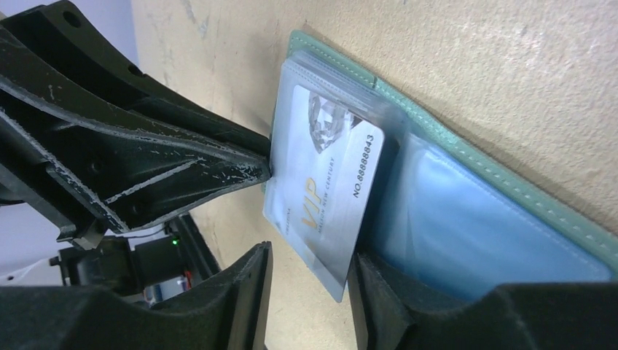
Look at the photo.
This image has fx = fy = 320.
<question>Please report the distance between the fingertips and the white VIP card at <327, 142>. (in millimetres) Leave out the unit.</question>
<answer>54</answer>
